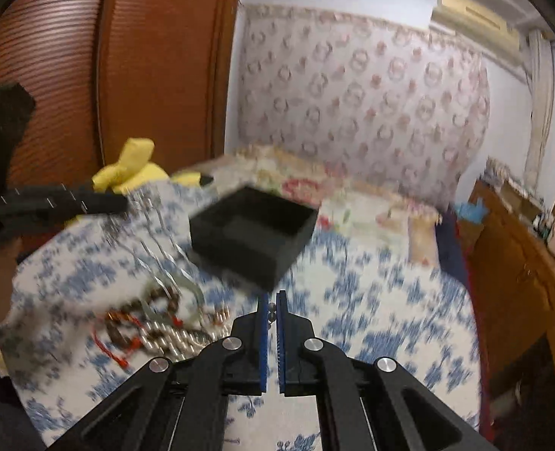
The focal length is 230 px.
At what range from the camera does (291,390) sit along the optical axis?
0.06 metres

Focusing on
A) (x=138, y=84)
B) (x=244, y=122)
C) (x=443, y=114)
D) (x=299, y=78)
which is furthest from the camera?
(x=244, y=122)

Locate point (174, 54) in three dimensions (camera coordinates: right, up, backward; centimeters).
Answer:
(-48.0, 82.8, -81.1)

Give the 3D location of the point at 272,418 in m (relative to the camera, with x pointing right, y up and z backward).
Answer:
(-0.003, -0.161, -0.147)

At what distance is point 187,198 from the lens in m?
0.43

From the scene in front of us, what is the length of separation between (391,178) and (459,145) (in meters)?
0.74

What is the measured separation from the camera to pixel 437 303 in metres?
0.27

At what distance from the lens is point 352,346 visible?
214 millimetres

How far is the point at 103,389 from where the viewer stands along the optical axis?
0.13 meters

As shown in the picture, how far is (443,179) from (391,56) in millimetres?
1146

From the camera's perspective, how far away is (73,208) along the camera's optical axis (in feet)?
0.38

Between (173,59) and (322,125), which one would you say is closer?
(173,59)

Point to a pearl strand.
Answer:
[272, 312]

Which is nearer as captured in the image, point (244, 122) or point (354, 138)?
point (354, 138)

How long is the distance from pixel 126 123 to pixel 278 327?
3.390 ft

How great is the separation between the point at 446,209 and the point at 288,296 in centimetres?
213.6

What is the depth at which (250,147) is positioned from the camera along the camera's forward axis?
144.2cm

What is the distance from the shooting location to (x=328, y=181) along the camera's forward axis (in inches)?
50.97
